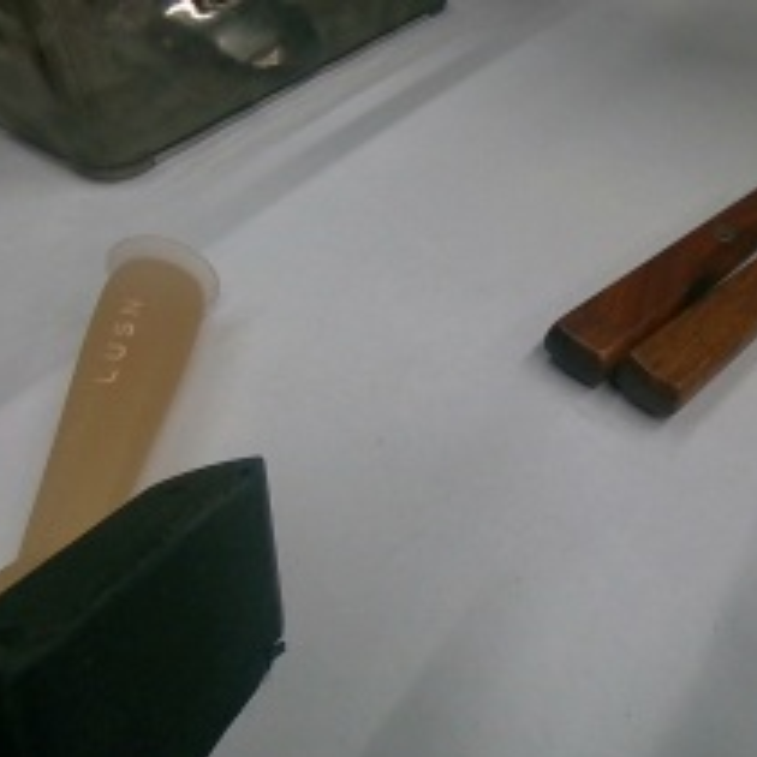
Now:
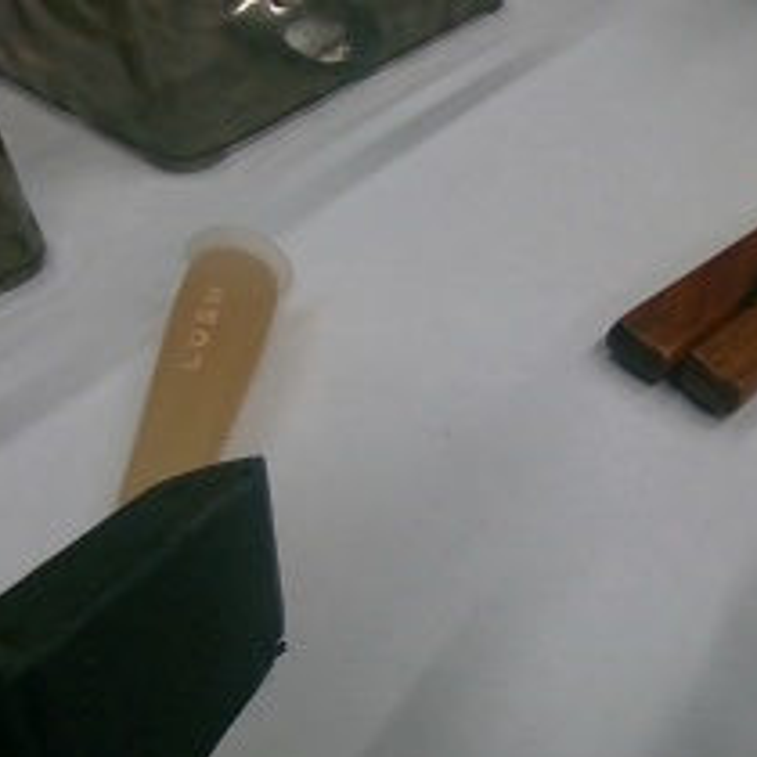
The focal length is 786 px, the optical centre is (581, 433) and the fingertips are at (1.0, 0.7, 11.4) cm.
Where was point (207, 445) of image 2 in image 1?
[126, 460]
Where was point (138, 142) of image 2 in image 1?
[61, 150]
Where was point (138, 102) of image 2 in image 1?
[59, 110]
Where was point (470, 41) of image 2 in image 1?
[411, 44]
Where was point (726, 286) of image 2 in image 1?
[665, 287]
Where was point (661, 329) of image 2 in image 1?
[598, 332]
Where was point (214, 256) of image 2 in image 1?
[134, 267]
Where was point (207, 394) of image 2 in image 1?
[125, 409]
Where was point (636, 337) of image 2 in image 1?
[573, 340]
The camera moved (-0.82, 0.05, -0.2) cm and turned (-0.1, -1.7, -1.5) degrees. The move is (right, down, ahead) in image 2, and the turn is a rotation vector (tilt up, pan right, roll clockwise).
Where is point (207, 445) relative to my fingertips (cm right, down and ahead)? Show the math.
Match in image 1: (126, 460)
Lens distortion: small
Without the rotation = (126, 460) rotated by (0.1, 1.7, 1.5) degrees = (156, 447)
Shift in x = 156 - 207 = -51 px
Pixels from centre = 156 - 581 = -425 px
Depth = (focal length * move right - pixels from centre * move ahead) / shift = (786 * (-0.82) - (-425) * (-0.2)) / (-51) = (-644.52 - 85) / (-51) = -729.52 / (-51) = 14.3 cm
Right of the camera = (x - centre x) * depth / focal length = (207 - 581) * 14.3 / 786 = -6.8 cm
Down from the camera = (y - centre y) * depth / focal length = (445 - 433) * 14.3 / 786 = 0.2 cm
Offset = (right, down, depth) - fingertips = (-6.8, 0.2, 14.3) - (1.0, 0.7, 11.4) = (-7.8, -0.5, 2.9) cm
If I closed now, would that point be between the fingertips? no
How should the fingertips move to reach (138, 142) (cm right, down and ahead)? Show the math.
Match in image 1: (61, 150)
Lens distortion: small
Without the rotation = (61, 150) rotated by (0.1, 1.7, 1.5) degrees = (101, 141)
Shift in x = 101 - 138 = -37 px
Pixels from centre = 101 - 581 = -480 px
Depth = (focal length * move right - pixels from centre * move ahead) / shift = (786 * (-0.82) - (-480) * (-0.2)) / (-37) = (-644.52 - 96) / (-37) = -740.52 / (-37) = 20.0 cm
Right of the camera ≈ -11.4 cm
Down from the camera ≈ -7.5 cm
Offset = (right, down, depth) - fingertips = (-11.4, -7.5, 20.0) - (1.0, 0.7, 11.4) = (-12.4, -8.2, 8.6) cm
If I closed now, would that point be between the fingertips? no
